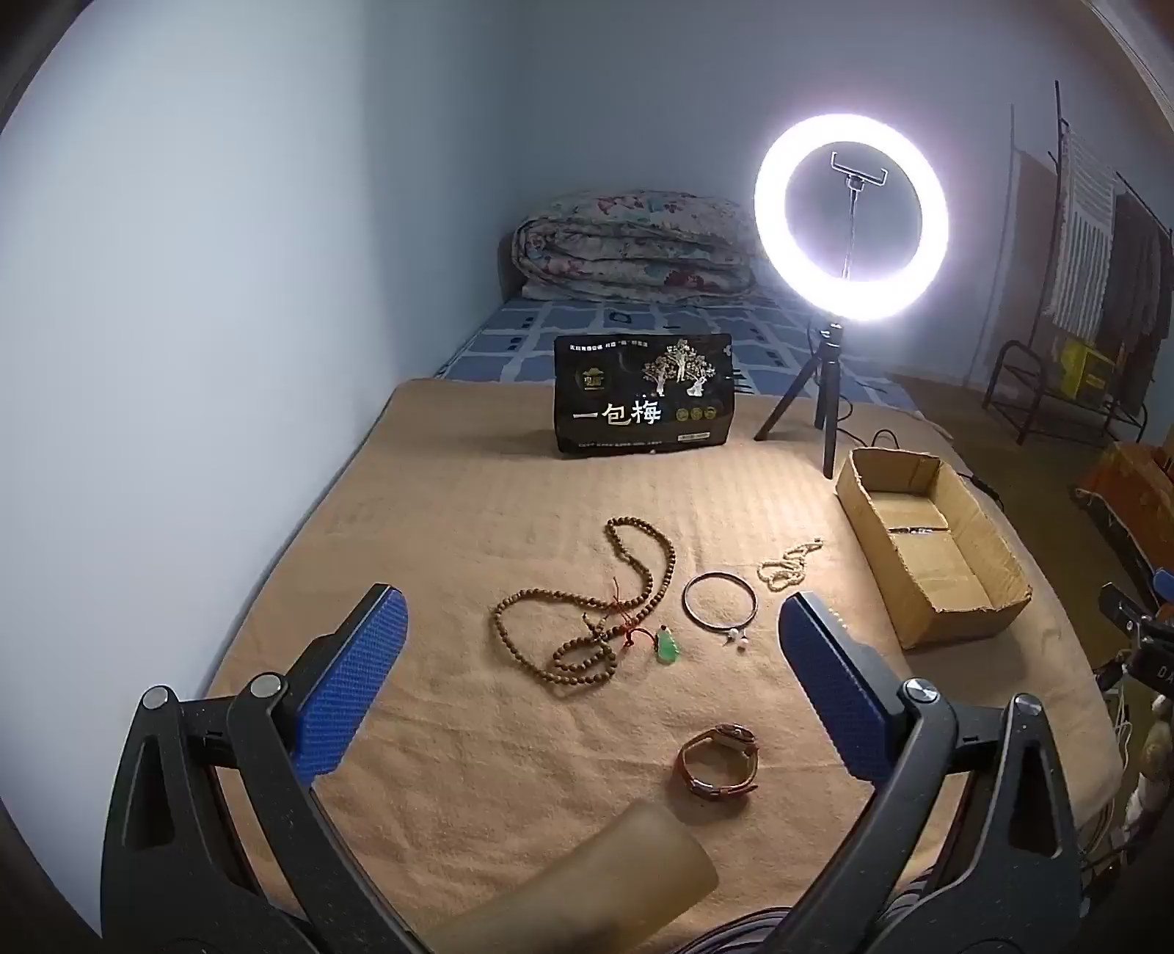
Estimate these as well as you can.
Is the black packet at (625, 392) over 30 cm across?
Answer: no
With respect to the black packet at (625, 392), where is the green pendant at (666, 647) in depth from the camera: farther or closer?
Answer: closer
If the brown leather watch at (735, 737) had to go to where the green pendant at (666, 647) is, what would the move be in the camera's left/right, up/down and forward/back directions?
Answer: left: 3.9 cm, up: 4.1 cm, forward: 8.6 cm
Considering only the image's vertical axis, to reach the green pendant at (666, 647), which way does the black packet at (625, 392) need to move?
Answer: down
